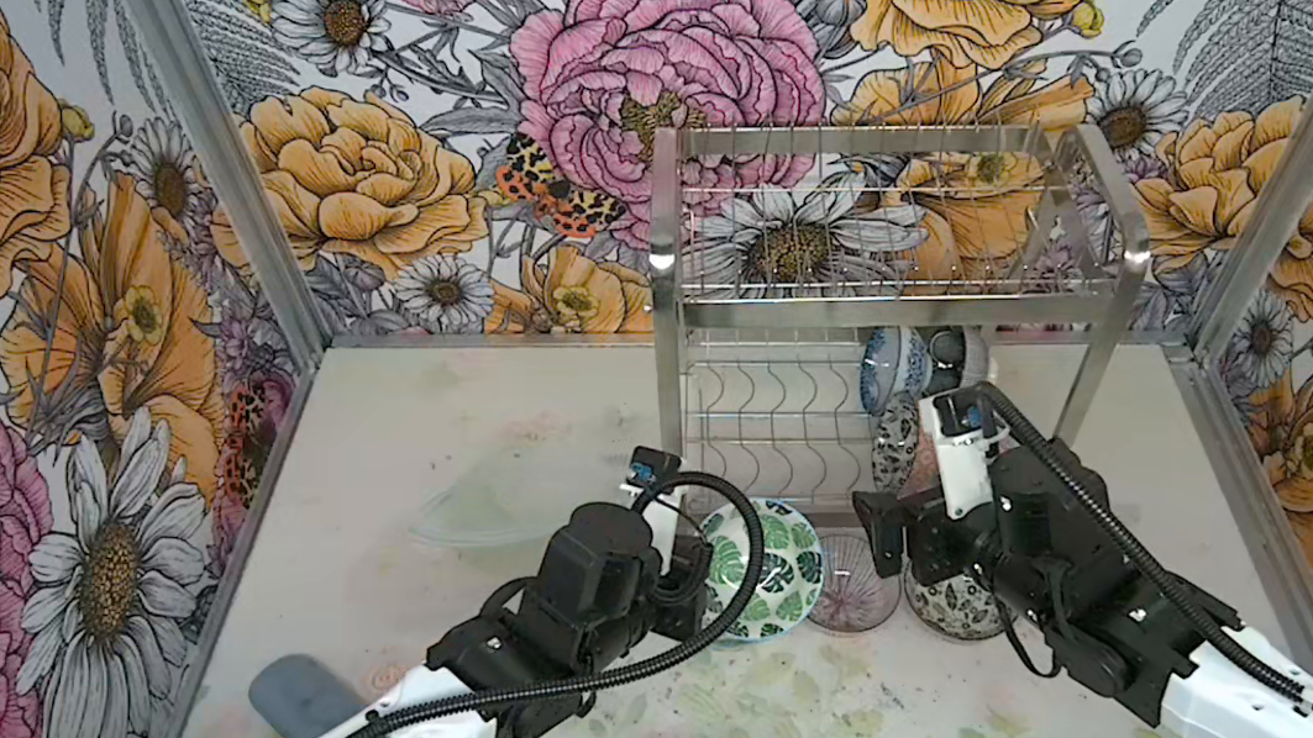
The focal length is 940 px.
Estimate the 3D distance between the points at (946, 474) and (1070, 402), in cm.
25.2
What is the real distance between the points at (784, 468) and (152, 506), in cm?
64.2
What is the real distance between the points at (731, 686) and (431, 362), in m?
0.583
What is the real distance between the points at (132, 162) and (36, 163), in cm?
13.1
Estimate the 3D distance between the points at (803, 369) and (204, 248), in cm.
68.2
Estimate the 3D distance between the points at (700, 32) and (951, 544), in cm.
58.7
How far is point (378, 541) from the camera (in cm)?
102.1
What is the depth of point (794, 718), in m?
0.908
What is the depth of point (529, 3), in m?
0.925
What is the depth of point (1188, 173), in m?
1.091
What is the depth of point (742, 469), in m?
1.048
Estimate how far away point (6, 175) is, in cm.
72.7
